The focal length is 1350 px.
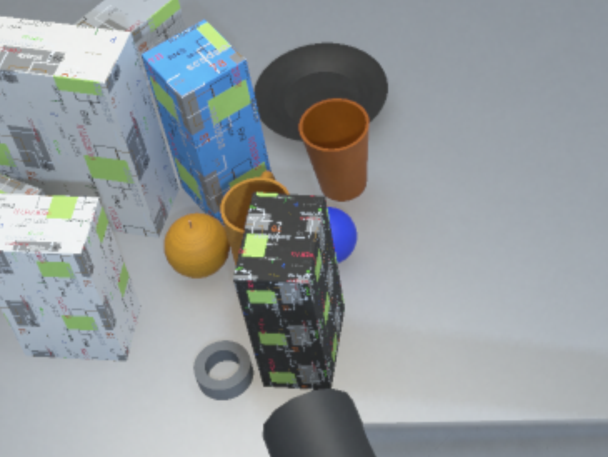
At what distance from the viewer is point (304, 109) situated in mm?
1457

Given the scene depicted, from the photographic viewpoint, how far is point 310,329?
1.165m

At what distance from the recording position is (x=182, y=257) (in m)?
1.302

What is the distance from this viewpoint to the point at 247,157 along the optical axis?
133.2 cm

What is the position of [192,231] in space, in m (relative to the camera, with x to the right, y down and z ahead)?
(-0.106, 0.002, 1.304)

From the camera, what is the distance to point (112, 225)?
1.384 meters

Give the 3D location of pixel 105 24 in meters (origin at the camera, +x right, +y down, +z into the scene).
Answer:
(-0.211, -0.218, 1.460)

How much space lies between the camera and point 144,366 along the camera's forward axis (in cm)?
128.8

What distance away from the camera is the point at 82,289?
1.203 meters

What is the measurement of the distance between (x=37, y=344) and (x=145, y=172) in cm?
19.0

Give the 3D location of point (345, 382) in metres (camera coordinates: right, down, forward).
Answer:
(0.039, 0.142, 1.248)

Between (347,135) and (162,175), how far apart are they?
0.621 ft

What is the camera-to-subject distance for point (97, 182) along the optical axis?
4.359 feet

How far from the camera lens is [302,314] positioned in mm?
1148
